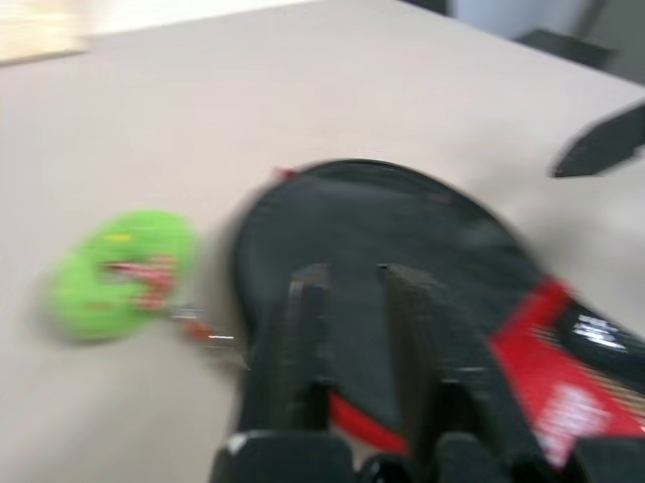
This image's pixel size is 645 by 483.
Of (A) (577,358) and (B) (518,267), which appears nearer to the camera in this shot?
(A) (577,358)

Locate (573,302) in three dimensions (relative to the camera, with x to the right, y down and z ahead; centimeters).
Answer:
(13.0, 2.9, 20.4)

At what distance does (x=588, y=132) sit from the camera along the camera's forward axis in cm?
19.7

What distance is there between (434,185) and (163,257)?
0.17m

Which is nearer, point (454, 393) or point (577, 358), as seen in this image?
point (454, 393)

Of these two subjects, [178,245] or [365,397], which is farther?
[178,245]

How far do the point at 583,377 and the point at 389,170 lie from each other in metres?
0.16

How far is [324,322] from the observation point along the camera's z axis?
0.07m

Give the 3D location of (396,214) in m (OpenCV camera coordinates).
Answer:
(0.047, -0.019, 0.247)

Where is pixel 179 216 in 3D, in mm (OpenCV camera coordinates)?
(-83, -18, 237)

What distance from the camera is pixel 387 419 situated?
0.14 m

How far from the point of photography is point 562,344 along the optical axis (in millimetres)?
182

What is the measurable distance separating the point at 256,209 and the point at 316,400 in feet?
0.56

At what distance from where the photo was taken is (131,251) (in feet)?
0.66

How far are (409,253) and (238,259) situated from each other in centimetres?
9.2

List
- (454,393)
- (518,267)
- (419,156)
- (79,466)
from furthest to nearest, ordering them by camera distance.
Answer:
(419,156), (518,267), (79,466), (454,393)

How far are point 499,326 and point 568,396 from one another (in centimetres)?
4.1

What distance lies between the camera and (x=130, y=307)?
0.18m

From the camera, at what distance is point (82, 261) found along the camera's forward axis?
0.636 feet

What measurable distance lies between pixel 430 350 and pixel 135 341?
0.499 ft

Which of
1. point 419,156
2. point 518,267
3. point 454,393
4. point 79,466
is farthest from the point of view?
point 419,156

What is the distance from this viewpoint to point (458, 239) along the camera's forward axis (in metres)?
0.24

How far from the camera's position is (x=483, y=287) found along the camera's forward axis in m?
0.22
